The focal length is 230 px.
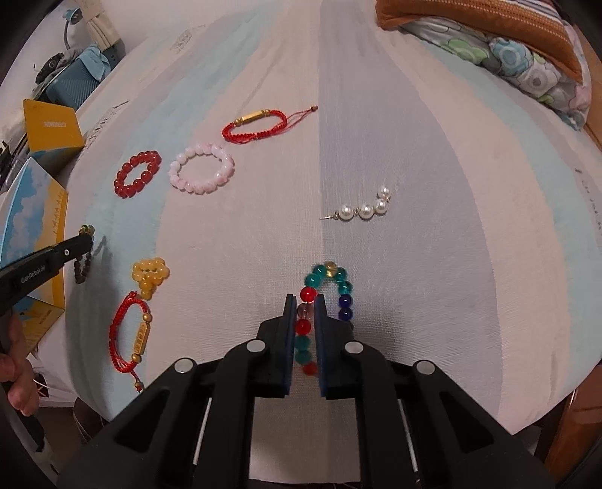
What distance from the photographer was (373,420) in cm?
4.3

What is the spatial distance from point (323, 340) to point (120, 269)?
0.692 feet

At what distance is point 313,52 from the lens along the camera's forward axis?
1.139 ft

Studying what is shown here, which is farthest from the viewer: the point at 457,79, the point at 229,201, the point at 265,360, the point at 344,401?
the point at 457,79

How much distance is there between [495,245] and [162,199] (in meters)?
0.322

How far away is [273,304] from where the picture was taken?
0.155 metres

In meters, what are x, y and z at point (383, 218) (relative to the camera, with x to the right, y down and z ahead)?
(0.060, -0.021, 0.175)

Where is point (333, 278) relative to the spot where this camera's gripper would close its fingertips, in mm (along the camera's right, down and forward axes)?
(17, -14, 28)

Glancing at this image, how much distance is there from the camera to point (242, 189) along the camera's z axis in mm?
193

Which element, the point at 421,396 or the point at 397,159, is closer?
the point at 421,396

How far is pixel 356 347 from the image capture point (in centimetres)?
7.3

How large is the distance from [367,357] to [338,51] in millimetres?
514

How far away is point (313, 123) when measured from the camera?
22.5 cm

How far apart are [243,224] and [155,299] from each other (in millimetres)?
101

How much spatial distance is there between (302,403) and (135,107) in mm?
576

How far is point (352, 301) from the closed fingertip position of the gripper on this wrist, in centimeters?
3.8

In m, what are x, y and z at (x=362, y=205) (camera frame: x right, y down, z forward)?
(0.043, -0.031, 0.175)

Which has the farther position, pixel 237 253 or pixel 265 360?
pixel 237 253

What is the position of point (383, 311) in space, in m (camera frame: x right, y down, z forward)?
(0.053, 0.046, 0.149)

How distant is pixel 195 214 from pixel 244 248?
0.199 feet

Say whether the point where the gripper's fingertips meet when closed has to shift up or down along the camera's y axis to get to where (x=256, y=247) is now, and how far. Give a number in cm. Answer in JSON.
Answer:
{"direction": "up", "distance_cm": 3.5}

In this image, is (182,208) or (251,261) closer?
(251,261)

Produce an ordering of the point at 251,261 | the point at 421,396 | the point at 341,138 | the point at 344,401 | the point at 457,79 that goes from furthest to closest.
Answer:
1. the point at 457,79
2. the point at 341,138
3. the point at 251,261
4. the point at 344,401
5. the point at 421,396

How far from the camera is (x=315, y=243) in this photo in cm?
17.0

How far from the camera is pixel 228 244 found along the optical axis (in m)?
0.175

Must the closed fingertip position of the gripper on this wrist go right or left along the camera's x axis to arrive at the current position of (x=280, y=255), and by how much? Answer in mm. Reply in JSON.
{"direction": "left", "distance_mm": 21}

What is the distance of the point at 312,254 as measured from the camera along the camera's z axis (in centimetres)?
16.7
